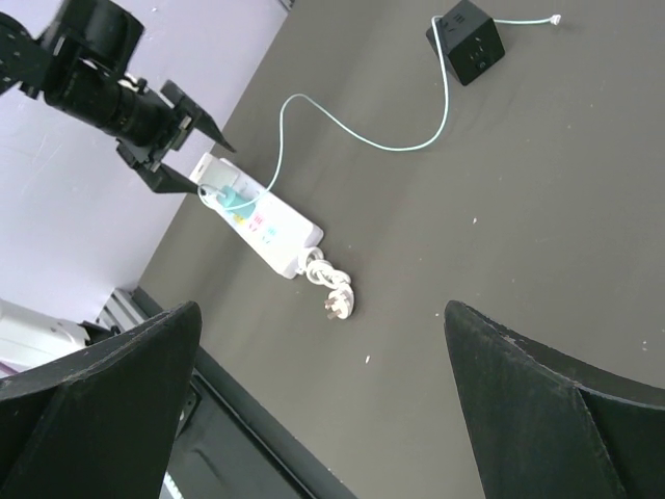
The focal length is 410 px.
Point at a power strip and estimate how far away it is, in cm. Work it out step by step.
Position in the image: (277, 233)
Edge pixels: (237, 231), (266, 192)
Apparent size = sqrt((266 - 237)^2 + (231 - 192)^2) = 49 px
Real size ≈ 7.3 cm
Depth = focal length * real size / apparent size = 410 * 7.3 / 49 = 61.1 cm
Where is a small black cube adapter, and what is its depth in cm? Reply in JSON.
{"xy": [472, 47], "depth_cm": 46.2}
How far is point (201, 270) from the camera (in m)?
0.686
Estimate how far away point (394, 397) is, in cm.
40.8
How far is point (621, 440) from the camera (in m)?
0.060
